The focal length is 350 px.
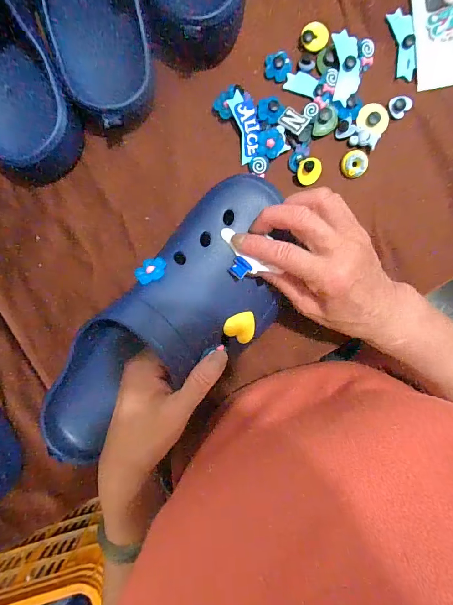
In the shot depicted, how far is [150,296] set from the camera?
0.847 feet

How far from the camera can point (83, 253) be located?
345mm

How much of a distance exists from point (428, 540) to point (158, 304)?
0.674 feet

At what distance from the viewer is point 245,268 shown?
267mm

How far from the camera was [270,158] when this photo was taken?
0.327 m

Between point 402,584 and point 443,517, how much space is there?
3.5cm

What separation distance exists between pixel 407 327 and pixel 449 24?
0.284 meters

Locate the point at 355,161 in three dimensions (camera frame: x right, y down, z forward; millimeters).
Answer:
(121, -133, 326)

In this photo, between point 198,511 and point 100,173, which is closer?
point 198,511

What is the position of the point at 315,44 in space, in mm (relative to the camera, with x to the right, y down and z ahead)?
(84, -242, 324)

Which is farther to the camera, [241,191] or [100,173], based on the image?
[100,173]

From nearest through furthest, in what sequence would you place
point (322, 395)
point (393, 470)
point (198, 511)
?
point (393, 470) < point (198, 511) < point (322, 395)

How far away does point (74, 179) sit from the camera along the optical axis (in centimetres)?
33.4

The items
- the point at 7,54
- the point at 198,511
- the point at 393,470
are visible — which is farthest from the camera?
the point at 7,54

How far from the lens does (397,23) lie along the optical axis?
325 mm

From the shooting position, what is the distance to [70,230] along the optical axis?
0.343 metres

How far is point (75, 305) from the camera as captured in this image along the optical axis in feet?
1.140

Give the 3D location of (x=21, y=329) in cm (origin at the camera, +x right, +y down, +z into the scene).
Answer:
(-20.4, 2.7, 34.3)

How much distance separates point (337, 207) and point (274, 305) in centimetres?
9.7

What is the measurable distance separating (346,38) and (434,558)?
0.389 meters

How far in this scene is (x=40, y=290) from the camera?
34.6 centimetres

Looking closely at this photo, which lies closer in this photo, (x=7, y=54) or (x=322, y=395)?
(x=322, y=395)
